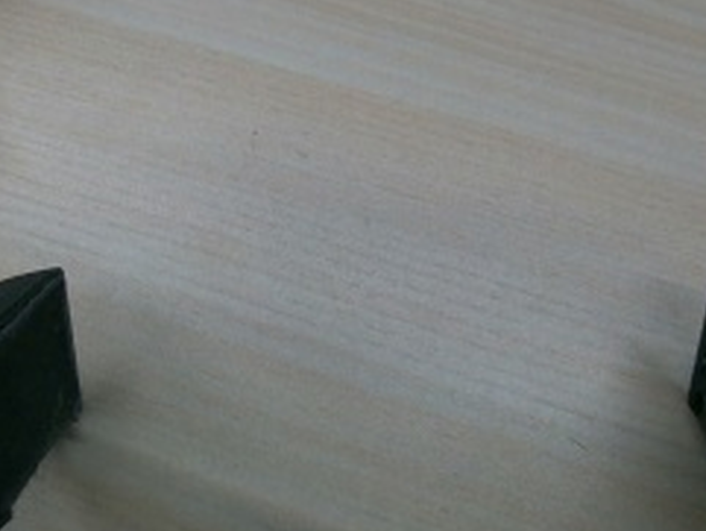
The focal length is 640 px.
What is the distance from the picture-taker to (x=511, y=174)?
0.12 m

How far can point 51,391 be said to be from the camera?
78 mm

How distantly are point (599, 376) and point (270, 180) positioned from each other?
0.220 feet

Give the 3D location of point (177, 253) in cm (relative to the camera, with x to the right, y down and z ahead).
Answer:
(-3.2, -0.2, 11.3)

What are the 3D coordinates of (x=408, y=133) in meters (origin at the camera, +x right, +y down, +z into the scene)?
(0.011, -0.026, 0.126)

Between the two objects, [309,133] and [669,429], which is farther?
[309,133]

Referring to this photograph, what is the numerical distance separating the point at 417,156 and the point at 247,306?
44mm

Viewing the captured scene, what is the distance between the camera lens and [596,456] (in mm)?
101

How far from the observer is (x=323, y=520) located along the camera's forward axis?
9.5 centimetres

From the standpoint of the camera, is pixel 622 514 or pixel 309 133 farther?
pixel 309 133

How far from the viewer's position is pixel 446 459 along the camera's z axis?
0.328 feet

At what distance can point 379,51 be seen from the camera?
0.14 m

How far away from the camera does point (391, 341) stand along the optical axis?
10.8cm

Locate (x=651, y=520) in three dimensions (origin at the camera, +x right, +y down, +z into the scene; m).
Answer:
(0.045, 0.038, 0.097)

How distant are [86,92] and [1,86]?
18 mm

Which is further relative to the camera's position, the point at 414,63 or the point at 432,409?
the point at 414,63

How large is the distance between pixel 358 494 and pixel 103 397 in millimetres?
43

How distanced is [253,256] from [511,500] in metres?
0.06

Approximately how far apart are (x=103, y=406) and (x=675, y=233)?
10.5cm

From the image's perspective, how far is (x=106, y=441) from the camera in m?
0.10

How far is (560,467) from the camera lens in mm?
100
